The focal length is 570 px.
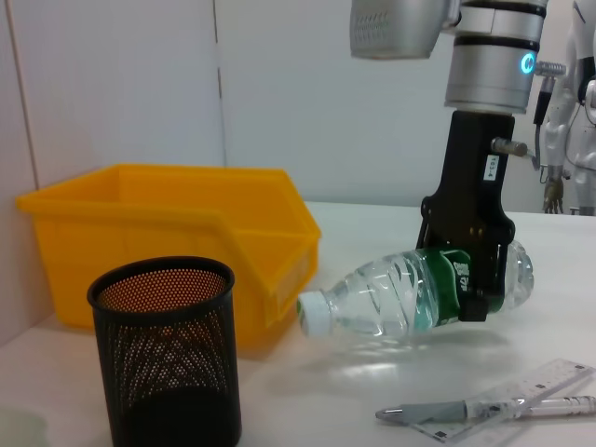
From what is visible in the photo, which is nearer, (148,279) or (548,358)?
(148,279)

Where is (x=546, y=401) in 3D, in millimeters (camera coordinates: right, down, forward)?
(162, 112, 365)

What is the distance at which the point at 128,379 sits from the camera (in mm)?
315

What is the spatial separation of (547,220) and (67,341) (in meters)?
0.591

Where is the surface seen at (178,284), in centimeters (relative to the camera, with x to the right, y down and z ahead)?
(-7.4, 3.8, 37.0)

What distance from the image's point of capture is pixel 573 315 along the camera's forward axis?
49.3 centimetres

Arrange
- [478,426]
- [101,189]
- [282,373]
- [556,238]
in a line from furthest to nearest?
[556,238]
[101,189]
[282,373]
[478,426]

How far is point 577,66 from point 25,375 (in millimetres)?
1950

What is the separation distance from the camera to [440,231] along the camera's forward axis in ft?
1.444

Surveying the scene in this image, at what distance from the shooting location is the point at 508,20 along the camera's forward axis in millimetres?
363

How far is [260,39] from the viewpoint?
2.695 feet

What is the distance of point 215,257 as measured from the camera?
42.4cm

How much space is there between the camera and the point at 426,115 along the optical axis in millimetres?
801

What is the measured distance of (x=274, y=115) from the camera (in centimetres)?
85.2

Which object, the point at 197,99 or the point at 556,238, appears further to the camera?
the point at 197,99

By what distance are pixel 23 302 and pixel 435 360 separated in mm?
350

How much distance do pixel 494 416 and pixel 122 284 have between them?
245mm

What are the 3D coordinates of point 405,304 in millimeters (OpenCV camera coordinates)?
(82, 57, 411)

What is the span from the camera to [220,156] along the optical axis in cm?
87.7

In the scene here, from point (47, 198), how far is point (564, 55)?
6.771 ft

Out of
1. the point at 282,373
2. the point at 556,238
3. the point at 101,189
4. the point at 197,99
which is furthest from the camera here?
the point at 197,99

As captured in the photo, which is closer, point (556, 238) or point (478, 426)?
point (478, 426)

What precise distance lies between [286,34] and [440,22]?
0.486m
